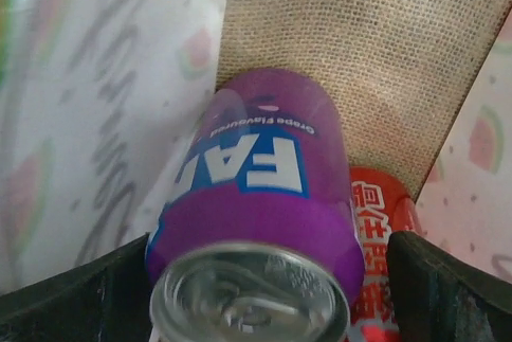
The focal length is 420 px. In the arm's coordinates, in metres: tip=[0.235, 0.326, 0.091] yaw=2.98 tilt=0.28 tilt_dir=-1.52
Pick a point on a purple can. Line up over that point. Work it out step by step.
Purple can: pixel (253, 251)
Spot straight below the gripper: (278, 238)
Error right in the image ≈ -0.002 m
Error up in the image ≈ 0.030 m (measured parallel to the ground, though from here the point appears below the landing spot)
Image right, in the arm's axes = (cos(yaw), sin(yaw)) = (cos(2.98), sin(2.98)) = (-0.987, 0.161)
Image up, in the arm's axes = (-sin(yaw), cos(yaw)) = (-0.161, -0.987)
Move = error right × image right + error up × image up = -0.002 × (-0.987, 0.161) + 0.030 × (-0.161, -0.987) = (-0.003, -0.030) m
New position = tip + move = (0.235, 0.326) + (-0.003, -0.030) = (0.232, 0.296) m
Length of the move = √((-0.003)² + (-0.030)²) = 0.030 m
Lined up before moving (within 0.02 m)? 0.030 ≥ 0.02, so no
